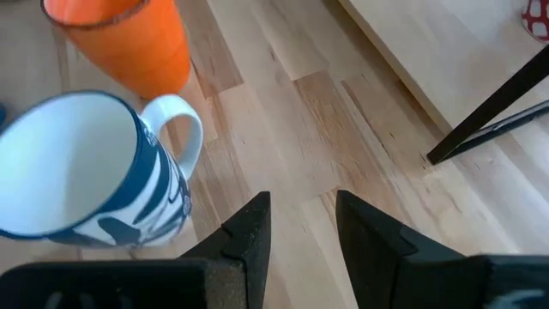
**Question:** More than 0.44 metres between the camera and pixel column 446, row 132?
**Answer:** nope

**Question:** How far does the camera sit from pixel column 509, row 99?
**Answer:** 0.148 metres

**Question:** Depth-wise, which is further back, pixel column 76, row 36 or pixel column 310, row 95?
**Answer:** pixel column 310, row 95

**Question:** Range to pixel column 391, row 33?
**Answer:** 0.241 metres

